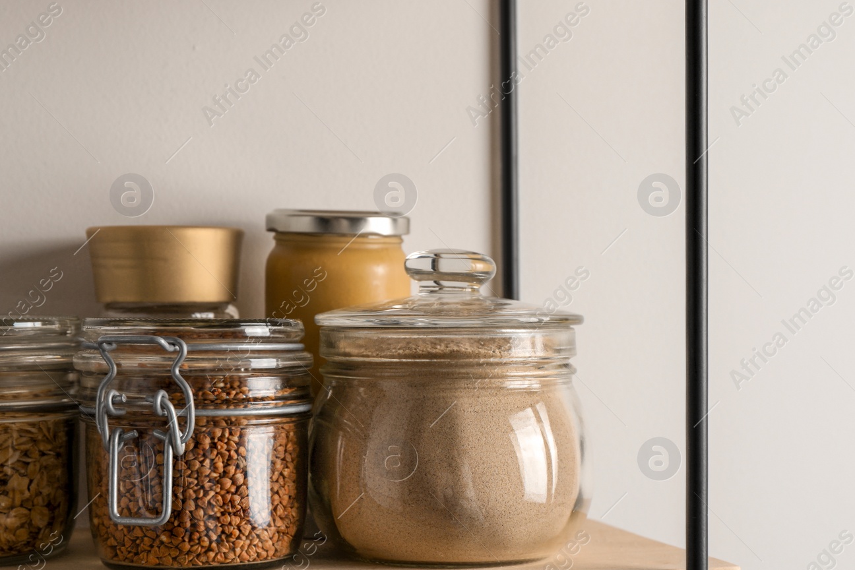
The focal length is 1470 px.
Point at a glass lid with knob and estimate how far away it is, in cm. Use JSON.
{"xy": [446, 318], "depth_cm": 66.2}
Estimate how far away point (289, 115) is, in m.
0.813
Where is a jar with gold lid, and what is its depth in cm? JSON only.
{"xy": [167, 271], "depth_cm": 71.7}
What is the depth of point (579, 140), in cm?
87.7
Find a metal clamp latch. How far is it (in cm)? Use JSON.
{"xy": [161, 410], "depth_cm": 63.2}
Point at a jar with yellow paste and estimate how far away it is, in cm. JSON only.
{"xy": [332, 265], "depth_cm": 74.5}
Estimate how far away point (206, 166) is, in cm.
79.6
